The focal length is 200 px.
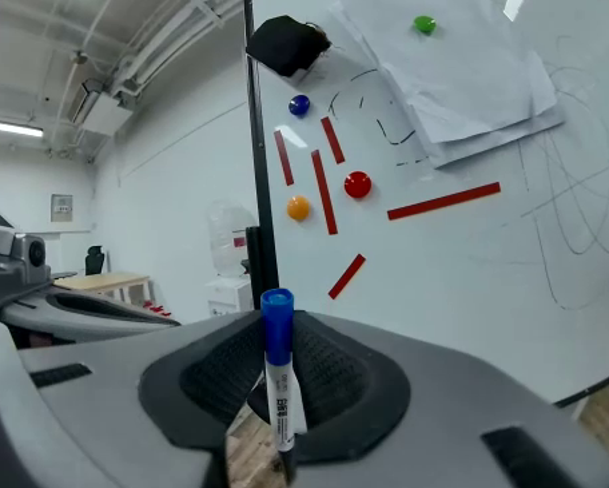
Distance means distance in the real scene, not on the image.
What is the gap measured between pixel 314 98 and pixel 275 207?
157 mm

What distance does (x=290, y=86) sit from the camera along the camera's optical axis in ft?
0.761

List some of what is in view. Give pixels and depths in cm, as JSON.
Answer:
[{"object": "blue cap", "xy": [277, 326], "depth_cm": 10.7}]

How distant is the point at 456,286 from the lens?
197 millimetres

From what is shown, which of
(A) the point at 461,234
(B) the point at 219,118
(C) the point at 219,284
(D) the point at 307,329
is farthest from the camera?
(B) the point at 219,118

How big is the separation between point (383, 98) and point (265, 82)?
0.180 m

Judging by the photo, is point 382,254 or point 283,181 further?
point 283,181

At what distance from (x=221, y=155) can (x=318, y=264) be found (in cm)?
152.4

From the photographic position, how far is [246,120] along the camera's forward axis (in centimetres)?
129.2

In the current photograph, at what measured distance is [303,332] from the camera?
9.9 cm

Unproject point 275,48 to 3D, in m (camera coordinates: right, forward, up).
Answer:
(-0.030, 0.186, 0.249)

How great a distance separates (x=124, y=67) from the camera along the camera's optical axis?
3.751 feet

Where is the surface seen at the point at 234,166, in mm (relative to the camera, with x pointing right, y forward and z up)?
(-522, 1370, 577)

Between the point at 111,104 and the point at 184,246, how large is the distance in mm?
2168

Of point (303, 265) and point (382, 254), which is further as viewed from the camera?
point (303, 265)

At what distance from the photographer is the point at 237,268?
124.0 cm

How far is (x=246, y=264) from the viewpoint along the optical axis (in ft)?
0.938

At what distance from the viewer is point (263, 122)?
253 millimetres
